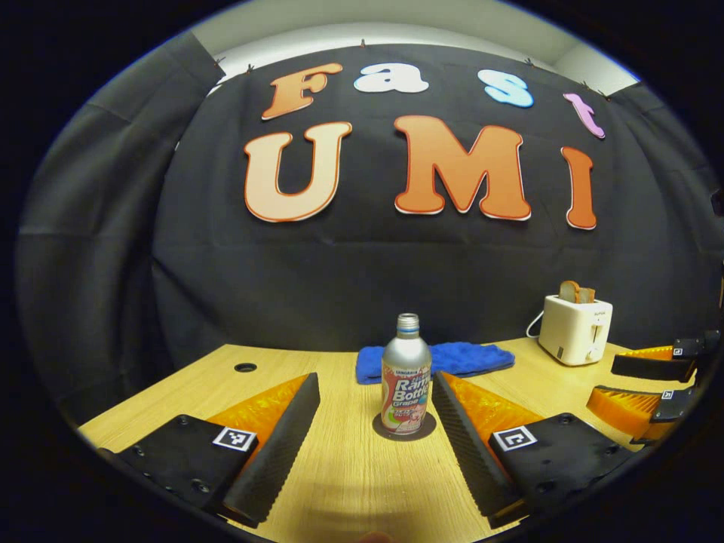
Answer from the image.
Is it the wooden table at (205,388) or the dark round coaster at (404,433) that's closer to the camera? The dark round coaster.
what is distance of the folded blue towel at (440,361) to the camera Approx. 41.0 centimetres.
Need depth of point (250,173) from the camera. Approx. 52.1 centimetres.
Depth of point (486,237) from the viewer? Approx. 50.5 centimetres.
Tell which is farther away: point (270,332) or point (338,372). Point (270,332).
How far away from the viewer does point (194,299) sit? Approx. 53.4 centimetres.
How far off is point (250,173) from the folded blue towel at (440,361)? Approx. 65.3 centimetres.
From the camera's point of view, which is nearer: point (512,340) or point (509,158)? Point (509,158).
